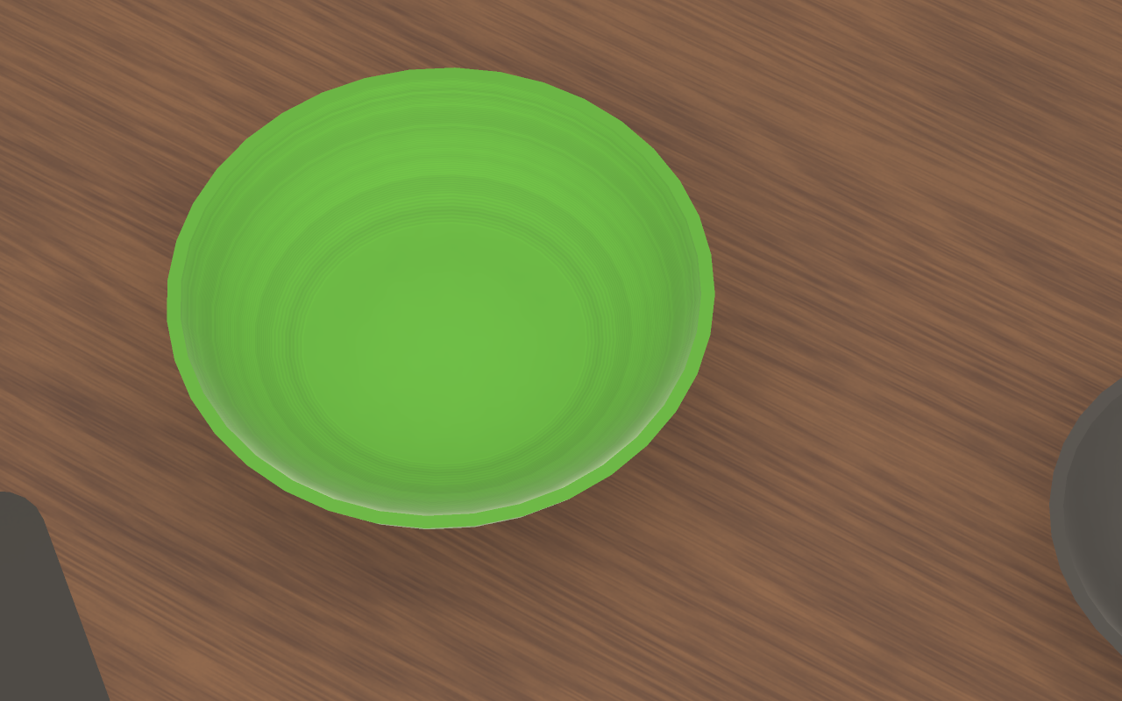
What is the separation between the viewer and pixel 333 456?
2.196 feet

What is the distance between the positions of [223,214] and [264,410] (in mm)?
47

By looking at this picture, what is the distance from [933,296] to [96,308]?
192mm

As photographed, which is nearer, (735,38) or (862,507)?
(862,507)

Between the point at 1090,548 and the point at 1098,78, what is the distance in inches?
5.26

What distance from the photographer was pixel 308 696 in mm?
647

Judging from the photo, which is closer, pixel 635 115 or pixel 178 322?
pixel 178 322

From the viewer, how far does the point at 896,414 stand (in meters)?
0.68

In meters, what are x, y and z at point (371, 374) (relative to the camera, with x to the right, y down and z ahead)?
(-0.043, 0.005, 0.684)

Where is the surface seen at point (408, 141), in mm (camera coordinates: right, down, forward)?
(-35, -48, 705)

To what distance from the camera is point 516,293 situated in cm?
69.5

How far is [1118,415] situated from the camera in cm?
66.6

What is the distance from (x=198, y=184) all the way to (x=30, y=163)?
4.1 centimetres

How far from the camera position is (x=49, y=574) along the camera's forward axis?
0.66m

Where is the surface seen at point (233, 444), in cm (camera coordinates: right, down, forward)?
(-7.0, 2.0, 64.9)

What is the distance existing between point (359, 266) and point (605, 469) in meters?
0.09

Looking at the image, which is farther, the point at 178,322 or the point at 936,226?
the point at 936,226

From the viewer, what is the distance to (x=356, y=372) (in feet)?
2.25

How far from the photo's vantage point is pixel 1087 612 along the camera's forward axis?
63.7cm

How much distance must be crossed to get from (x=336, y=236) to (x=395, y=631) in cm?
10.0

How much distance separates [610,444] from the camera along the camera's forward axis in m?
0.66
